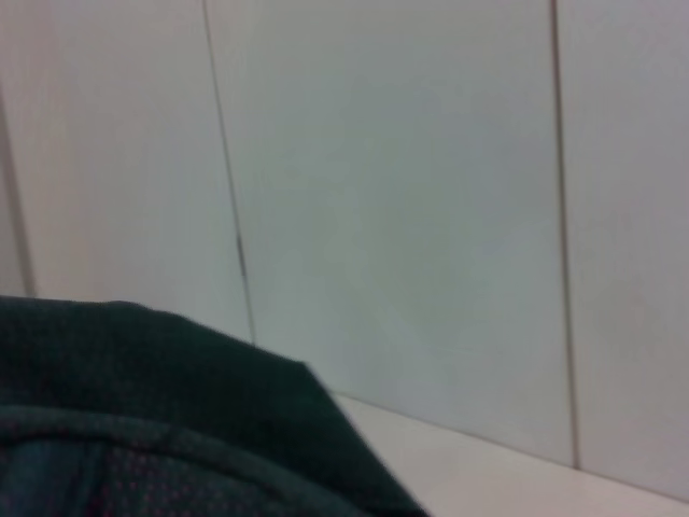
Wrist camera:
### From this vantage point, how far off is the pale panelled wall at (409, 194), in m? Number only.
0.472

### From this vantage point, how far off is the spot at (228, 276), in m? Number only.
0.675

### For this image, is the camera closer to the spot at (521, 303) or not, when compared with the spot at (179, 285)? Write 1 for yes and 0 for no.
1

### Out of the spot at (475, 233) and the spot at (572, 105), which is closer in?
spot at (572, 105)

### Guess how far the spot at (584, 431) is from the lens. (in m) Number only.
0.416

